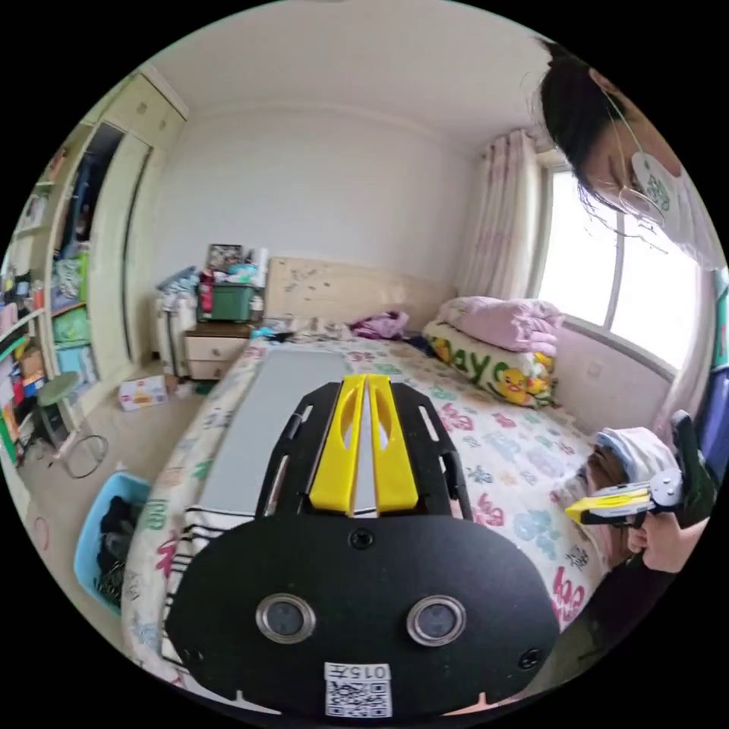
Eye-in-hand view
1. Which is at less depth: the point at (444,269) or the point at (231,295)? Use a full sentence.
Of the point at (444,269) and the point at (231,295), the shallower in depth is the point at (231,295).
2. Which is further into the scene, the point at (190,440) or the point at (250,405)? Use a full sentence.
Looking at the point at (190,440) and the point at (250,405), the one further back is the point at (250,405).
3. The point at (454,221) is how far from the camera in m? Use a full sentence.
The distance between the camera and the point at (454,221) comes out to 1.70 meters.
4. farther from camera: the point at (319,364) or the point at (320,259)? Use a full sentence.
Measured from the camera, the farther of the point at (319,364) and the point at (320,259) is the point at (320,259).
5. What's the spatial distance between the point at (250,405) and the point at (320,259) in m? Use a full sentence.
Between the point at (250,405) and the point at (320,259), the distance is 1.42 meters.
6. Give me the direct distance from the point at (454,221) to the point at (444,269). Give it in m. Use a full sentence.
Measured in 3D, the distance from the point at (454,221) to the point at (444,269) is 0.52 meters.
